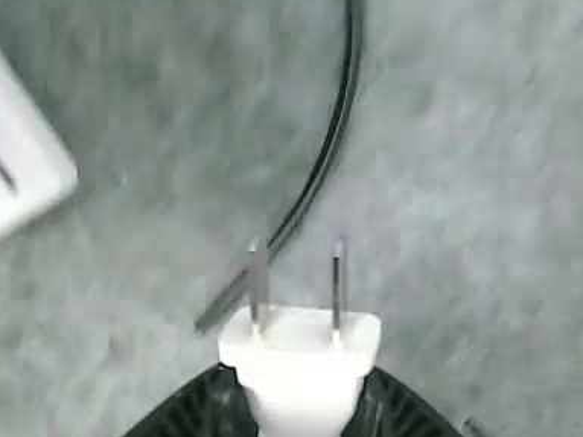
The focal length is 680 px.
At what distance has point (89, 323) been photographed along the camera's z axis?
18.1cm

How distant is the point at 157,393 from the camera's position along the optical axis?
18.8 centimetres

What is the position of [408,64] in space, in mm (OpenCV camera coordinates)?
(30, -39, 176)

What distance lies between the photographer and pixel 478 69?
178 millimetres

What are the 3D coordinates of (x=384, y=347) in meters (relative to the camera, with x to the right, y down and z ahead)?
(0.026, 0.037, 0.192)

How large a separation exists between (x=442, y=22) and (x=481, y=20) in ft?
0.034

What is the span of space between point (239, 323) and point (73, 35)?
8.8 cm

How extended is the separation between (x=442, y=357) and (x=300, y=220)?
0.060 m

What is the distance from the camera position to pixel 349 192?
0.181 metres

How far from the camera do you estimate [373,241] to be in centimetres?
18.5

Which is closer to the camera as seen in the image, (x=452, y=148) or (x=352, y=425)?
(x=352, y=425)

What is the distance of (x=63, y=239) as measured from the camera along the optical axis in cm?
17.5

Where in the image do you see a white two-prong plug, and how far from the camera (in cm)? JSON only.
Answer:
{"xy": [299, 352], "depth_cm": 10.7}

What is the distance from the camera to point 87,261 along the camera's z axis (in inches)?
6.98

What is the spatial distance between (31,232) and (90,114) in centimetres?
3.2

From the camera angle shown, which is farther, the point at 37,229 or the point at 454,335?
the point at 454,335

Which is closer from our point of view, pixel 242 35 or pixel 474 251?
pixel 242 35

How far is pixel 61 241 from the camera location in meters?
0.175
